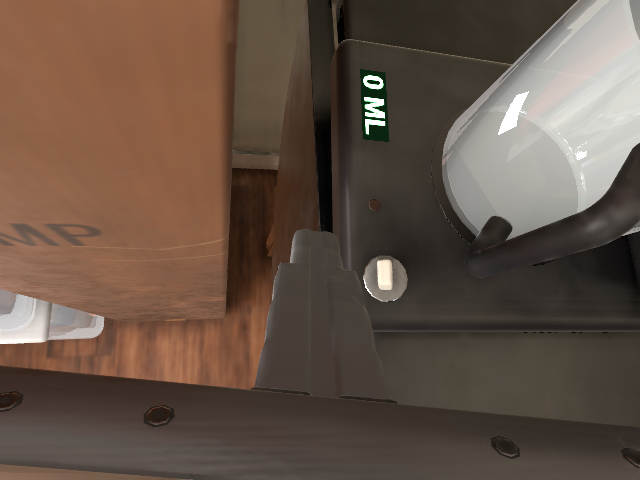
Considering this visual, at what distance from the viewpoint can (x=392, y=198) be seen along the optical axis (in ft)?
0.850

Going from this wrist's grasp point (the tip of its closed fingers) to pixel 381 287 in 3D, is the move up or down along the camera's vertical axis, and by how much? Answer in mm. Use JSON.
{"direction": "down", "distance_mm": 20}

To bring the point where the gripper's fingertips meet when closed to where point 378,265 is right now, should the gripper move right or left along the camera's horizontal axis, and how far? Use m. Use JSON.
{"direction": "right", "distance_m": 0.035}

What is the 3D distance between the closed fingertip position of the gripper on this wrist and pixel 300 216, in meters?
0.167

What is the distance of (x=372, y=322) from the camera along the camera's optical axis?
0.781 feet

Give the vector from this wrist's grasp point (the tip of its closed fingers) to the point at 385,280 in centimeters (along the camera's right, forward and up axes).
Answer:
(3.8, 1.4, -1.5)

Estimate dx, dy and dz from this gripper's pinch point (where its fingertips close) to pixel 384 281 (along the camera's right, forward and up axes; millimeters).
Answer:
(38, 14, -16)

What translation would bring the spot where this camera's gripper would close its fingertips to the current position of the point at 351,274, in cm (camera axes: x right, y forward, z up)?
(1.5, -4.9, -0.7)

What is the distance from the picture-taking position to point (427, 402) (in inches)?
10.52

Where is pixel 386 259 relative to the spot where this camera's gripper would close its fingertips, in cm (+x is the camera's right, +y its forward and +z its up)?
(4.3, 3.8, -0.5)

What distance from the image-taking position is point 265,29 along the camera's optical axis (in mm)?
745

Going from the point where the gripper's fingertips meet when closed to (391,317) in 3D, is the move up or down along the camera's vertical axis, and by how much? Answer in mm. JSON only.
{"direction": "down", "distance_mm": 38}

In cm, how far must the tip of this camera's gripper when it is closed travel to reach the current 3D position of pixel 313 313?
8.2

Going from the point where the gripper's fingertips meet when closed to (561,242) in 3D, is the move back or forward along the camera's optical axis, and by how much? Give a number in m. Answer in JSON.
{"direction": "back", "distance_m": 0.051}

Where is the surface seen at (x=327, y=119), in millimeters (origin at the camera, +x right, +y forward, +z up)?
(6, 332, 96)

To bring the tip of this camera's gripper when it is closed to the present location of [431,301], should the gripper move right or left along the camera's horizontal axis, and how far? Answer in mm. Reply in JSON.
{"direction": "right", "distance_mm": 70}

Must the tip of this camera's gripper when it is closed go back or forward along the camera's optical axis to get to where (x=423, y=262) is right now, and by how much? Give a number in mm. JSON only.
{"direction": "forward", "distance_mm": 44}
